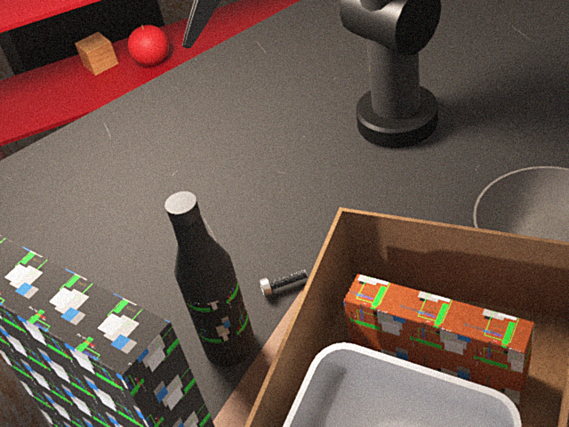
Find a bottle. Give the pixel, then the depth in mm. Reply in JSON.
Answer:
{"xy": [209, 286], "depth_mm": 779}

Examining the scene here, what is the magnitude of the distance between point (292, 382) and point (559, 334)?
29.4 centimetres

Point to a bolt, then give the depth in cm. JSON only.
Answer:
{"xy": [281, 282], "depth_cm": 93.2}

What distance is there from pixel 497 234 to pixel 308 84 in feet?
1.71

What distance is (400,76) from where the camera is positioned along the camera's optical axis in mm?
1031

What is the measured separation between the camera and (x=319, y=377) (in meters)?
0.72

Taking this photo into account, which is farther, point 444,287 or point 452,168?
point 452,168

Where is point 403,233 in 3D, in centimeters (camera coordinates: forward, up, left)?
(84.3, -2.2, -12.8)

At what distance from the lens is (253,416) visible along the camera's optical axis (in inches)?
27.11

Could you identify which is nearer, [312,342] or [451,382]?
[451,382]

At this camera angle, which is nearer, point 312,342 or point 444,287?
point 312,342

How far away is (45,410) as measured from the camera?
2.511 ft

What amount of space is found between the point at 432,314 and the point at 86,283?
13.63 inches

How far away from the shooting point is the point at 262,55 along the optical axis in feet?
4.29

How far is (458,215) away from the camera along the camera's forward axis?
3.226ft

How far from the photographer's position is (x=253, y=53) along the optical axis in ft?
4.31

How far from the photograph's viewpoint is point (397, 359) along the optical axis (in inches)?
27.03

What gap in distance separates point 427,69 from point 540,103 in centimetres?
18.5

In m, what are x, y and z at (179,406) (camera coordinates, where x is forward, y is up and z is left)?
(0.605, -0.149, 0.082)
